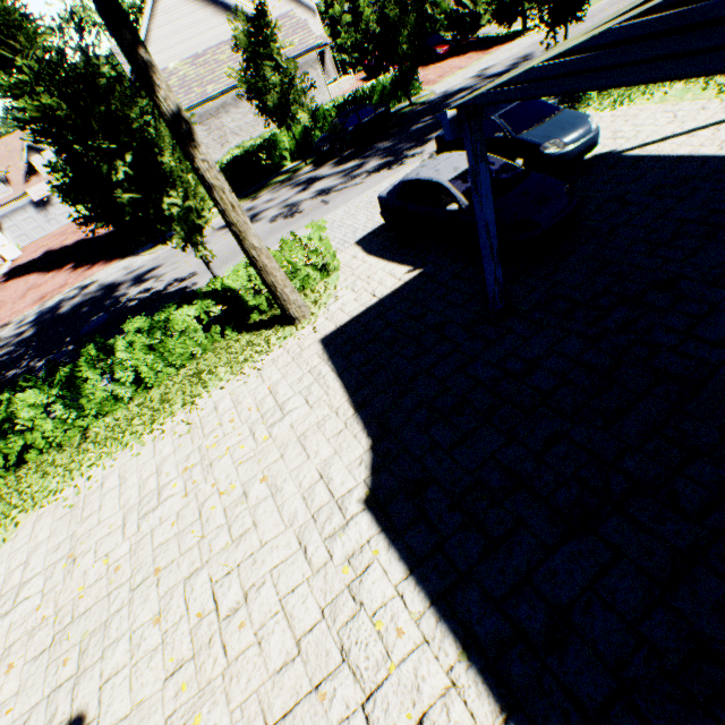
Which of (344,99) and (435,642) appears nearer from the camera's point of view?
(435,642)

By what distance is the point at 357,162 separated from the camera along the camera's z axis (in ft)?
59.5

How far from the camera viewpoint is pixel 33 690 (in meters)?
4.59

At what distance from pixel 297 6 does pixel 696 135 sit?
44338 millimetres

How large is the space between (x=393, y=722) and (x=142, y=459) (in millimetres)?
6236

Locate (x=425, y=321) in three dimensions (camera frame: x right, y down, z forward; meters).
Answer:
(1.23, -0.81, 7.12)

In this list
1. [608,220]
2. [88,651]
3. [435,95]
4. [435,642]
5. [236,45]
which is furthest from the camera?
[435,95]

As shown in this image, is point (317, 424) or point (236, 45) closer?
point (317, 424)

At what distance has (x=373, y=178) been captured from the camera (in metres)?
15.2

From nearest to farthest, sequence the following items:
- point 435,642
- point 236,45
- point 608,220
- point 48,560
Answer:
1. point 435,642
2. point 48,560
3. point 608,220
4. point 236,45

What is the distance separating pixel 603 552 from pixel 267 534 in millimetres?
3965

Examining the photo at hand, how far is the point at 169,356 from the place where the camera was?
29.4ft

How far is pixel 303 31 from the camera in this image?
24.6m

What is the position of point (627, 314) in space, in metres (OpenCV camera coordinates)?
(4.01, -0.73, 5.50)

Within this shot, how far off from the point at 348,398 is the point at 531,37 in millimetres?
33117

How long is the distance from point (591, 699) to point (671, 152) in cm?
1070

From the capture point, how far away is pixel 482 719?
9.95 feet

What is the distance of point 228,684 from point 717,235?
943 centimetres

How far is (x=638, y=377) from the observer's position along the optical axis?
471cm

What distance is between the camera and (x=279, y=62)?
59.4 feet

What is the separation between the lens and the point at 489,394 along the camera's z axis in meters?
5.34

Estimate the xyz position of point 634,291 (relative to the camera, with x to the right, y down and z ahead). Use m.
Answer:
(4.33, -1.13, 5.77)

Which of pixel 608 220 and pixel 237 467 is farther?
pixel 608 220
